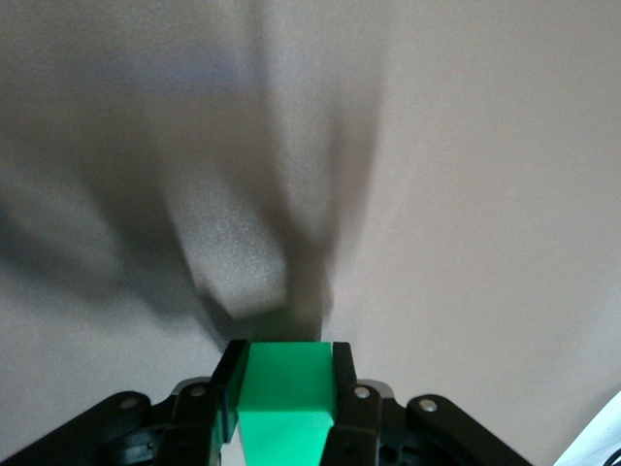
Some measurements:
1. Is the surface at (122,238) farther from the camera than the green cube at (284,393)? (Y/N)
N
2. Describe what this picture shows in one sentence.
Two black gripper fingers hold a green block over a plain, pale surface with dark shadows on the left, and part of a white object shows in the bottom right corner.
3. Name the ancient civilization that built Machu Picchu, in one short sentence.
Machu Picchu was built by the Inca.
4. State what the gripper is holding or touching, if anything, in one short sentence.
The gripper is holding a green block between its two black fingers.
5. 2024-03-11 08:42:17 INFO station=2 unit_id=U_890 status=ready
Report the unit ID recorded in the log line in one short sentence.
The unit ID is U_890.
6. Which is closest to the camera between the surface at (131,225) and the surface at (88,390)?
The surface at (131,225)
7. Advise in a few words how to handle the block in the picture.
Grip opposite flat sides evenly.
